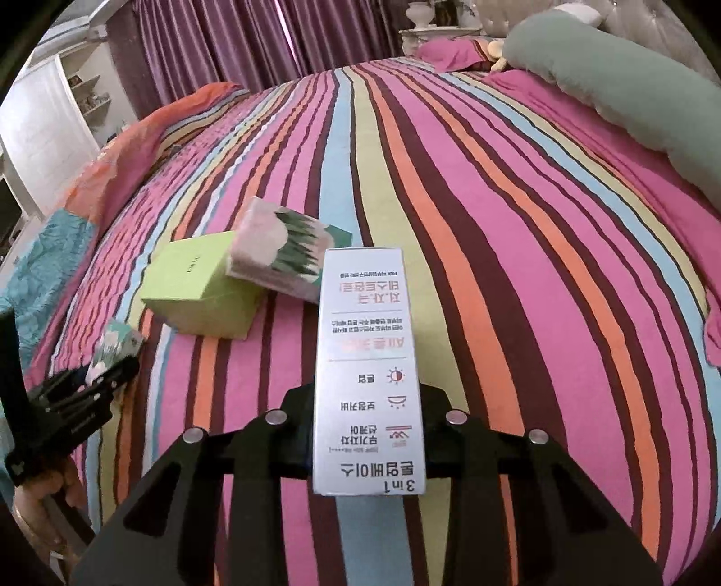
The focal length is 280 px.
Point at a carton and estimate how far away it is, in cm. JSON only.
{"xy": [367, 360], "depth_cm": 8.2}
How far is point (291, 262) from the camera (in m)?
0.146
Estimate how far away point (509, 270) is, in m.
0.158
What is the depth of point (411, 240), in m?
0.187
